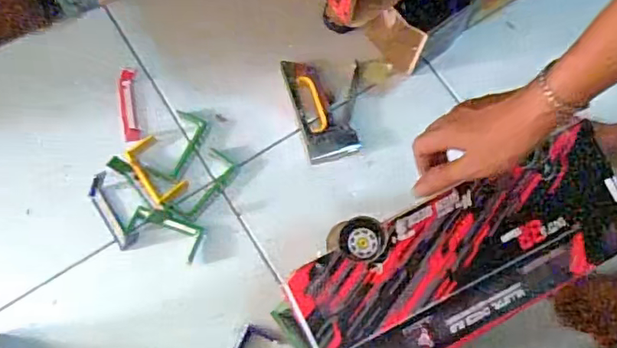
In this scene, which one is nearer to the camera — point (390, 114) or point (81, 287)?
point (81, 287)

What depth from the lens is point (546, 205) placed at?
1.778 feet

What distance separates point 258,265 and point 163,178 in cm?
19.4

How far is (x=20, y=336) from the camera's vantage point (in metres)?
0.733

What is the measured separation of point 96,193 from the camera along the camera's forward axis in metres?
0.800

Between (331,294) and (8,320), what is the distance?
49.1cm

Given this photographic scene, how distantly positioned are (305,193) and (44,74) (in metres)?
0.441

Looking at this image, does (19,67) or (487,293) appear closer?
(487,293)

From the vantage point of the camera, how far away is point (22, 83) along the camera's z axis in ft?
2.664

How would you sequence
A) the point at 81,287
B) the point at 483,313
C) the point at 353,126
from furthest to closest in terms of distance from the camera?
the point at 353,126 > the point at 81,287 > the point at 483,313

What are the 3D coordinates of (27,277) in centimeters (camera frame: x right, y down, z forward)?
(-41.3, 15.1, 79.5)

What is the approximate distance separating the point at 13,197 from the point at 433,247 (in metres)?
0.621

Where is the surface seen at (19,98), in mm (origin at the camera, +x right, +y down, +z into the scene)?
(-431, -112, 806)

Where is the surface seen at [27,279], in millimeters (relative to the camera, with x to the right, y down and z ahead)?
(-413, 154, 793)

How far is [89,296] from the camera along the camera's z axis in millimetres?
754

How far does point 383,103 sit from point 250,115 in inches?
8.36

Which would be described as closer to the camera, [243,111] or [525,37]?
[243,111]

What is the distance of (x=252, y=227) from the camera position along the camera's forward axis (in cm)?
80.3

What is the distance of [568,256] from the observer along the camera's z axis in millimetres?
530

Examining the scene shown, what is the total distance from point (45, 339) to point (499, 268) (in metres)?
0.599

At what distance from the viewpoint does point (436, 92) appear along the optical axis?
2.890 ft

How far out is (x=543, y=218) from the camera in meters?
0.539

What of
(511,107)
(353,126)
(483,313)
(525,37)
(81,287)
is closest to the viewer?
(511,107)
